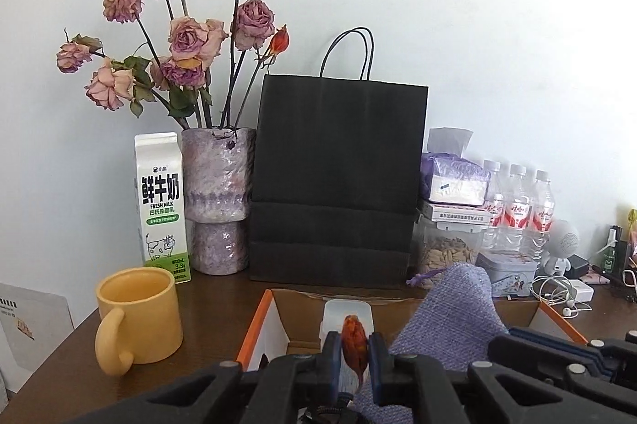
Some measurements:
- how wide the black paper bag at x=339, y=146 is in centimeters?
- I'd say 25.2 centimeters.
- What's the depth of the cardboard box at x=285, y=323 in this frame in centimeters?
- The cardboard box at x=285, y=323 sits about 36.9 centimeters away.
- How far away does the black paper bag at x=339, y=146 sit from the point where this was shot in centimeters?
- That's 49.6 centimeters.
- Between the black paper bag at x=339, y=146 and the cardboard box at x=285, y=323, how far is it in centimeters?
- 27.6 centimeters
